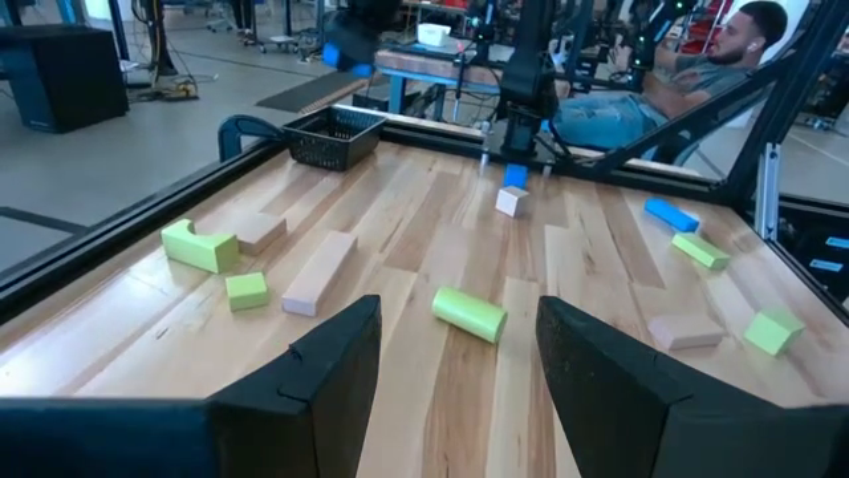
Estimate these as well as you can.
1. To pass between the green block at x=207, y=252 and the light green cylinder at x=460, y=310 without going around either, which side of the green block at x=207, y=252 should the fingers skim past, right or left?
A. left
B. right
B. right
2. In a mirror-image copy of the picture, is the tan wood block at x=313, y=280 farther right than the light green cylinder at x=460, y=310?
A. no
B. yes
B. yes
